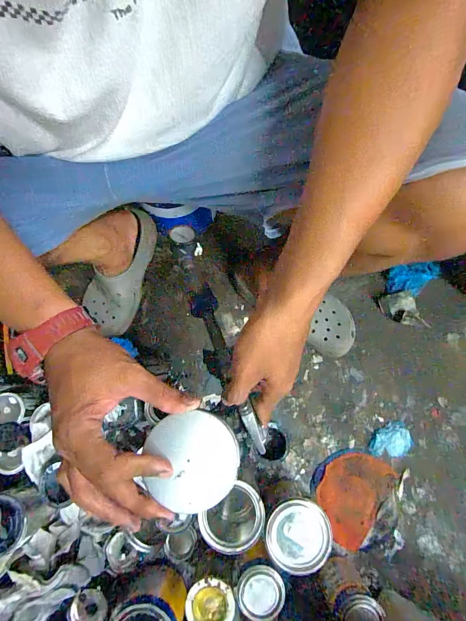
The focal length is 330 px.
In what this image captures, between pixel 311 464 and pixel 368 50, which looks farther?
pixel 311 464

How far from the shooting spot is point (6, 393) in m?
0.633

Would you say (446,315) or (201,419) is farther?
(446,315)

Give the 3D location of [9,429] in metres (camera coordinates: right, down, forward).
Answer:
(-0.420, 0.225, 0.616)

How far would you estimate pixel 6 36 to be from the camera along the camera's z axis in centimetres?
21.1

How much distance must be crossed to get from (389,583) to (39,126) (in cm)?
85.3

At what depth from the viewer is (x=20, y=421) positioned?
24.53 inches

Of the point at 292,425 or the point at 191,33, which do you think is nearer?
the point at 191,33

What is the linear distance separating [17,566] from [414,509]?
72.0 centimetres

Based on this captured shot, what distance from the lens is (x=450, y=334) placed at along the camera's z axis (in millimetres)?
688

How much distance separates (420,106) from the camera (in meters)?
0.226

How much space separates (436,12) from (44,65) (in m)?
0.257

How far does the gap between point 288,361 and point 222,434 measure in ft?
0.279

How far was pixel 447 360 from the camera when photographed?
688mm

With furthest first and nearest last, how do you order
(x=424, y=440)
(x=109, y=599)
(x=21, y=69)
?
(x=424, y=440)
(x=109, y=599)
(x=21, y=69)

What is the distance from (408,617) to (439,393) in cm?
39.7

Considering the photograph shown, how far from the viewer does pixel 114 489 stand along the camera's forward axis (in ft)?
0.833

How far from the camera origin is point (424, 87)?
22.1cm

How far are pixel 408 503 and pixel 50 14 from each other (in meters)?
0.835

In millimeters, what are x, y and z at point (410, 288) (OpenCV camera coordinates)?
(384, -47, 706)

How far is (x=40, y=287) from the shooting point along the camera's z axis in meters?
0.292

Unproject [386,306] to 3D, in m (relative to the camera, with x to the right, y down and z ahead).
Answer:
(0.334, -0.008, 0.715)

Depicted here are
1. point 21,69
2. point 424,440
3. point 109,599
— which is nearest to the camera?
point 21,69
